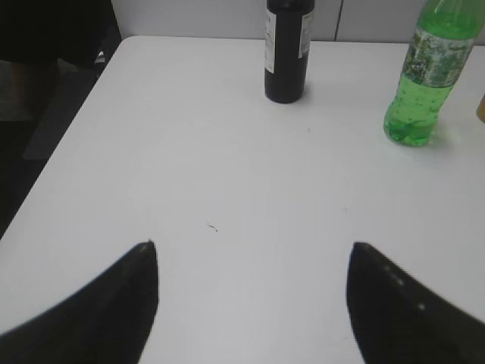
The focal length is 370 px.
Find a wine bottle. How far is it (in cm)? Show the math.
Position in the image: (288, 50)
Edges: (264, 50), (308, 52)
Size in the image = sqrt((308 - 264)^2 + (52 - 50)^2) = 44 px
Actual size ≈ 5.6 cm
Depth = focal length * actual size / size in the image = 370 * 5.6 / 44 = 47.1 cm
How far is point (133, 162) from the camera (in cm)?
44.2
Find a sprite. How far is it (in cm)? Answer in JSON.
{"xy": [420, 83], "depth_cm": 40.0}
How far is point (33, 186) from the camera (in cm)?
41.4
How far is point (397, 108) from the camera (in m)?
0.45
